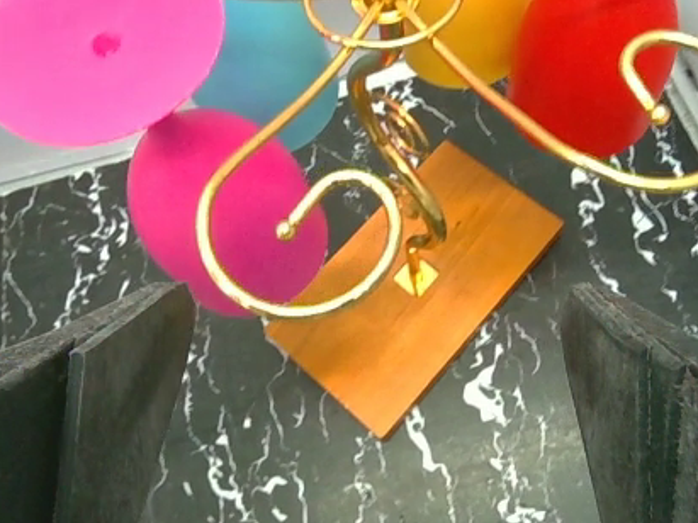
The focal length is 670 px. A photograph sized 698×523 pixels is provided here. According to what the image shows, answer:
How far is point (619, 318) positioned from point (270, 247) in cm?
20.6

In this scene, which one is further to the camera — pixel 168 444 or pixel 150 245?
pixel 168 444

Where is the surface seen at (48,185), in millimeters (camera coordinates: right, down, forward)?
(-265, -68, 610)

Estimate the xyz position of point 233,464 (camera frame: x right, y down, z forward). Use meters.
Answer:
(-0.082, 0.144, 0.495)

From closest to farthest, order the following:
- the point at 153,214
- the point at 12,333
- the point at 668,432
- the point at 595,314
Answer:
the point at 668,432, the point at 595,314, the point at 153,214, the point at 12,333

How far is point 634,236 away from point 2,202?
53.9 centimetres

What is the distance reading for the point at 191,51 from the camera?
0.643ft

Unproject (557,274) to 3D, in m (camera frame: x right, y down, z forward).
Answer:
(0.162, 0.010, 0.508)

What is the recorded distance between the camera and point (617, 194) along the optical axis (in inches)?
20.64

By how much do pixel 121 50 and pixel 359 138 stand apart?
391 mm

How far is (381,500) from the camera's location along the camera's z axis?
470 mm

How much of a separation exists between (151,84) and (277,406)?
0.350 meters

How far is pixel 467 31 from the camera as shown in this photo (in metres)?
0.329

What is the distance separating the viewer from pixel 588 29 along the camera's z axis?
28.4cm

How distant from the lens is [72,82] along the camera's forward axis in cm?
19.6

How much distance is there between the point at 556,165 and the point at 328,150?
0.195 metres

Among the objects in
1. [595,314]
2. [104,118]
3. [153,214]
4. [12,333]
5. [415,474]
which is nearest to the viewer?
[595,314]

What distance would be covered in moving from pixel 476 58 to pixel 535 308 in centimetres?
22.4

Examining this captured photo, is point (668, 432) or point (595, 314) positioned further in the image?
point (595, 314)

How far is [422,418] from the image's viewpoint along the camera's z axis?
486 millimetres

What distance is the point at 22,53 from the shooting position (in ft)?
0.656

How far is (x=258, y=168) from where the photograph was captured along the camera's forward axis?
28.3cm

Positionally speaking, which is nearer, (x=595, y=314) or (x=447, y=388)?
(x=595, y=314)
